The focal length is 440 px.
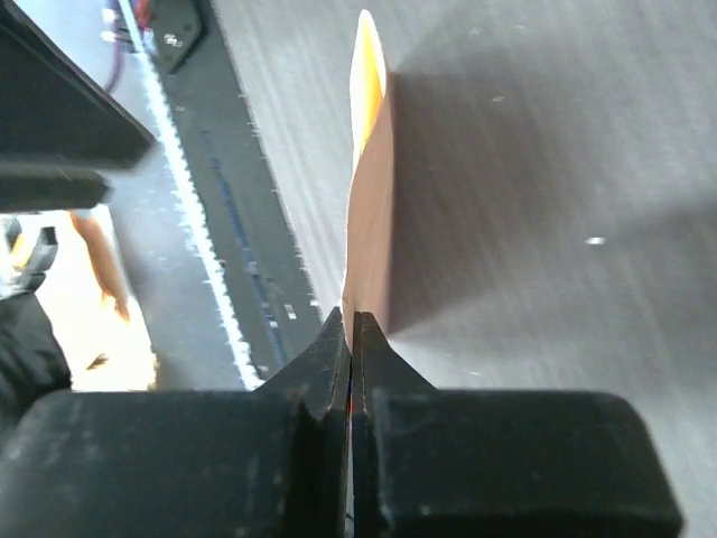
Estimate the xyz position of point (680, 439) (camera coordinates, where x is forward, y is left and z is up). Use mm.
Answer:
(185, -137, -73)

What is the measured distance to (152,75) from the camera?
1.338 ft

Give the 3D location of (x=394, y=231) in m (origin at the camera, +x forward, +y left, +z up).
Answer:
(0.264, -0.021, 0.022)

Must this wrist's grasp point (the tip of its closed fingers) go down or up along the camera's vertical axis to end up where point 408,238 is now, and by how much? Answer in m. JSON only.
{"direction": "up", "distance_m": 0.036}

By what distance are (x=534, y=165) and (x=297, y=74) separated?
0.17 metres

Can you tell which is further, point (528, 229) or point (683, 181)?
point (528, 229)

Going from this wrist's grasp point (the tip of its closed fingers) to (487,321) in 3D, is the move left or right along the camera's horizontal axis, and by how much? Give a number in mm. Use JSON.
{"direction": "right", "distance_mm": 71}

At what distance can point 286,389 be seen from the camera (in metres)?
0.08

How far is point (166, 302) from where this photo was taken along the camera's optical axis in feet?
1.56

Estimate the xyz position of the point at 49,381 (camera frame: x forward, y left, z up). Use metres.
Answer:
(0.863, 0.617, -0.225)

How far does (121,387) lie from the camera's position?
54.3cm

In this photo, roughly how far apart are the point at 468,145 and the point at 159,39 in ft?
1.03

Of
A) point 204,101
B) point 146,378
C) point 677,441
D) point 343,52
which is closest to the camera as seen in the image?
point 677,441

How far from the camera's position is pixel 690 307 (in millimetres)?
174

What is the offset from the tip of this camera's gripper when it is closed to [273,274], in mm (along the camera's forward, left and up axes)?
(197, 65, 14)

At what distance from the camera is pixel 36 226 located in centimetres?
69.3

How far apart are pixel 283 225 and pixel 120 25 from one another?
0.29 metres

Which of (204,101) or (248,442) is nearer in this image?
(248,442)

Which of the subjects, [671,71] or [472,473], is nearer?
[472,473]

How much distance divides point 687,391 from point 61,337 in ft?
2.37

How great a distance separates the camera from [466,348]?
0.808 ft

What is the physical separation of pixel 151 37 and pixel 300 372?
0.42m

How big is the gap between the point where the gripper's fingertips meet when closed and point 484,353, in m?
0.12

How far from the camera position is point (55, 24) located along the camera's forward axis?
21.18 inches

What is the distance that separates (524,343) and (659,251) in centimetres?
7.5

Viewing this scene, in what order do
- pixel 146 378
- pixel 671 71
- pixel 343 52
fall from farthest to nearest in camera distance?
pixel 146 378, pixel 343 52, pixel 671 71

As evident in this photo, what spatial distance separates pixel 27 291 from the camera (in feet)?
2.65
